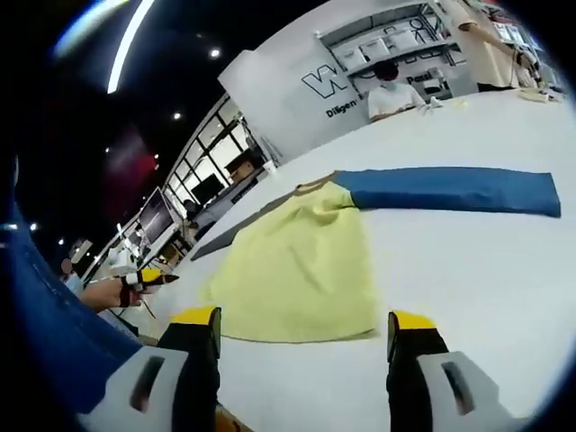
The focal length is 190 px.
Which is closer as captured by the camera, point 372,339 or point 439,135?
point 372,339

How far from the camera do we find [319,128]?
8.495 ft

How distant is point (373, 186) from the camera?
27.9 centimetres

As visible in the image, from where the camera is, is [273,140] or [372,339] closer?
[372,339]

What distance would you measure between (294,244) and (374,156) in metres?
0.328

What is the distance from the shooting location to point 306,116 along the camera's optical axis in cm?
252.1

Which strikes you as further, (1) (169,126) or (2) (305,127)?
(1) (169,126)

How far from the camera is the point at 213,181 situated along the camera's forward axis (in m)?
3.033

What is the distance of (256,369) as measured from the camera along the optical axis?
0.147 meters

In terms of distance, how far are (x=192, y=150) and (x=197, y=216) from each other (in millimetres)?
2659

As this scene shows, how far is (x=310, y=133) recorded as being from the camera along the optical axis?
2664 mm

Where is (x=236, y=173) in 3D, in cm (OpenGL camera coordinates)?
(-93.6, 76.9, -263.0)

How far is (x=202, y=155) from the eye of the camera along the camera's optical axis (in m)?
4.297

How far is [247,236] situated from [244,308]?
0.214 meters

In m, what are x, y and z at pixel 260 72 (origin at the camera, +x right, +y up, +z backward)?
(-0.602, 2.358, -2.184)

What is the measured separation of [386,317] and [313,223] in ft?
0.690

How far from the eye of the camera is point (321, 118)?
8.175 feet
